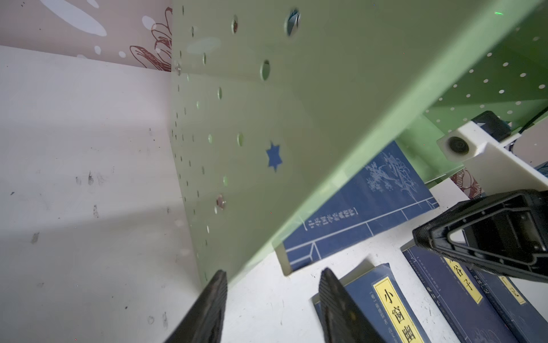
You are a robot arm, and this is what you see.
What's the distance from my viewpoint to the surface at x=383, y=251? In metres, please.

0.309 metres

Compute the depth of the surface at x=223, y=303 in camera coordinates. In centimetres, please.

8.8 centimetres

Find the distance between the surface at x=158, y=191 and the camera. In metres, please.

0.222 metres

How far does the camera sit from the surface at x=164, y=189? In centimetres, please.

22.6 centimetres

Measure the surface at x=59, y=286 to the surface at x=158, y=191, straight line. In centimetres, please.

10.0 centimetres

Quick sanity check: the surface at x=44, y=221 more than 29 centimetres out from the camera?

No

